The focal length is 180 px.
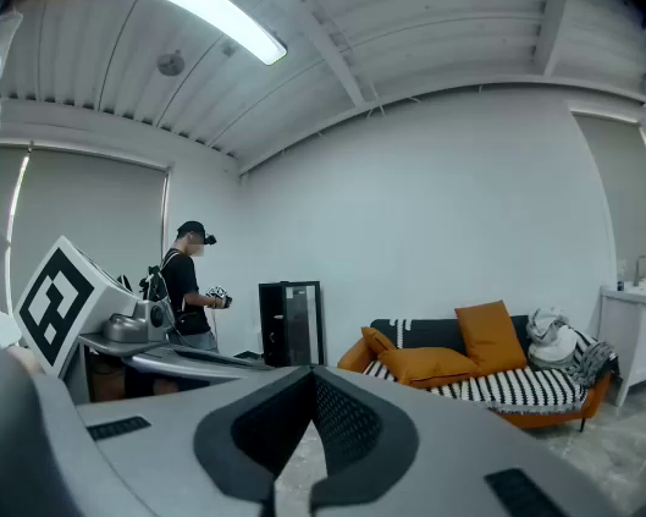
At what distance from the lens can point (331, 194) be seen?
74.43 inches

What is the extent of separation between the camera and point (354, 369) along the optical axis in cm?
106.1

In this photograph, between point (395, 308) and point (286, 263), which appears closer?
point (395, 308)

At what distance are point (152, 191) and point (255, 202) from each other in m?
1.364

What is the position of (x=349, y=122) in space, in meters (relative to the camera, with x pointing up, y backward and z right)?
(1.507, -1.824, 0.305)

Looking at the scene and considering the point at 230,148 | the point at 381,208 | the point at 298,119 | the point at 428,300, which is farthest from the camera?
the point at 230,148

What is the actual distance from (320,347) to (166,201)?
8.044ft

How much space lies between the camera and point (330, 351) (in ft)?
5.889

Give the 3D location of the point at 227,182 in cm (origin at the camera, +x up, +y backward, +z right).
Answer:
(112.4, -242.3, -136.5)

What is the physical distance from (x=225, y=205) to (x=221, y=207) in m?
0.064

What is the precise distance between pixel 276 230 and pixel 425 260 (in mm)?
1686

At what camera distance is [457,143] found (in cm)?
129.8

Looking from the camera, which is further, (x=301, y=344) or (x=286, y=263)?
(x=286, y=263)

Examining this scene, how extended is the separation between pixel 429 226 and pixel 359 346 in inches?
43.65

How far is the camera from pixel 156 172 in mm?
1725

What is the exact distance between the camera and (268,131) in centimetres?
203.6

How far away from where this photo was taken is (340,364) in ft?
3.385

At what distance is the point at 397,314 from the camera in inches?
59.05

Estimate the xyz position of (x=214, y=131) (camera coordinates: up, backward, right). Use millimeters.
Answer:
(1604, -1860, -1312)

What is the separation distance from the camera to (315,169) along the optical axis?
2012 mm

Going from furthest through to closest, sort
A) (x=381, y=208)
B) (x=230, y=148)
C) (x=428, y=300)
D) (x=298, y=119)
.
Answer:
(x=230, y=148) → (x=298, y=119) → (x=381, y=208) → (x=428, y=300)

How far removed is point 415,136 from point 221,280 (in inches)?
107.50
